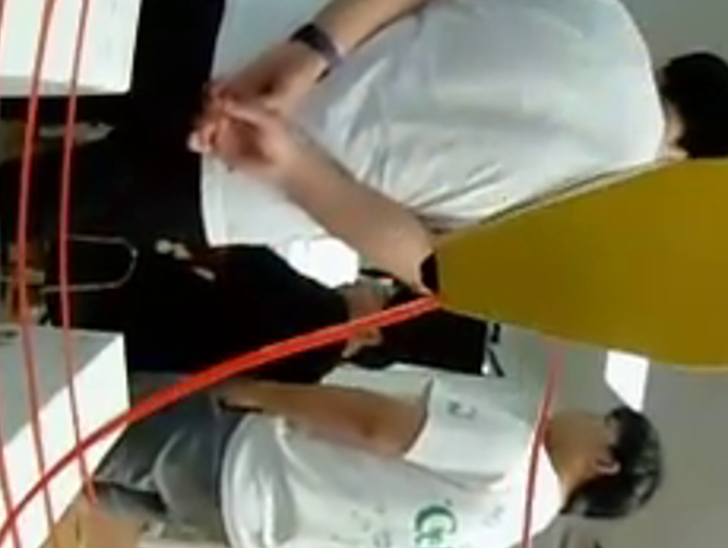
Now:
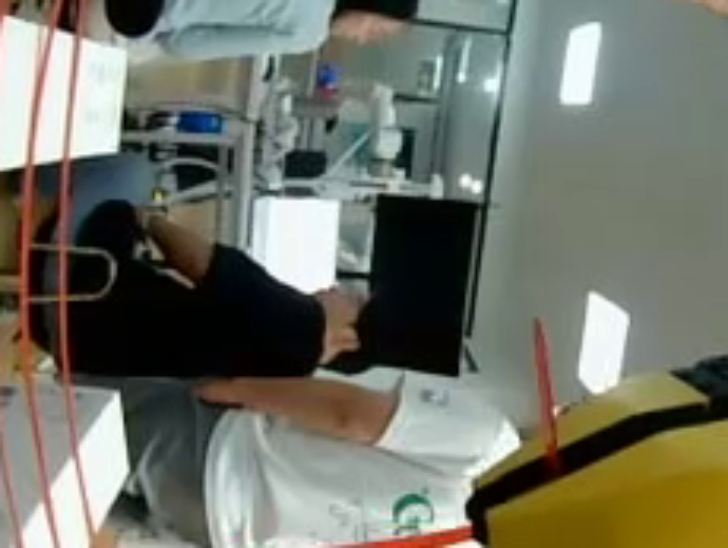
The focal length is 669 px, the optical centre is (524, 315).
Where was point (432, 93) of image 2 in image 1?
hidden
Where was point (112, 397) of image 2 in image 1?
[115, 339]
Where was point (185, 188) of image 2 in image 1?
hidden
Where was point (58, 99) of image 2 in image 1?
[69, 23]
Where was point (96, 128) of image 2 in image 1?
[107, 61]
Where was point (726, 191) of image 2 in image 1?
out of view
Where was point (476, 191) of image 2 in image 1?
hidden
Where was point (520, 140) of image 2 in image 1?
hidden
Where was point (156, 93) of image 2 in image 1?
hidden
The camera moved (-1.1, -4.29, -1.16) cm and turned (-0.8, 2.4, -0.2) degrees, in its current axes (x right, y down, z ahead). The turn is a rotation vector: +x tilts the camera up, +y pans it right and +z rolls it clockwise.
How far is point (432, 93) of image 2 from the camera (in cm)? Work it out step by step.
Match in image 1: hidden, so can't triangulate
Depth by eye ≈ 500.8 cm
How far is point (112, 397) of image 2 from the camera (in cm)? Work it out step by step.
Match in image 1: (115, 339)
Lens distortion: too large to triangulate
Depth by eye ≈ 36.0 cm
